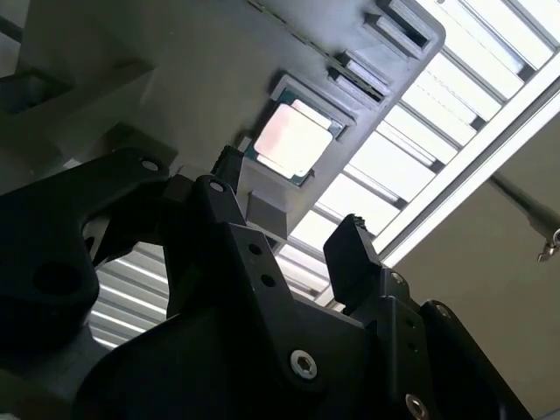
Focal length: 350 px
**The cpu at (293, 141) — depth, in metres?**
Around 0.229 m

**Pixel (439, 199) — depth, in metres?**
Around 0.278 m

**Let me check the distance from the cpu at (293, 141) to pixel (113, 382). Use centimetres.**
Around 19.3 cm

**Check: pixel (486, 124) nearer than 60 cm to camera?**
Yes

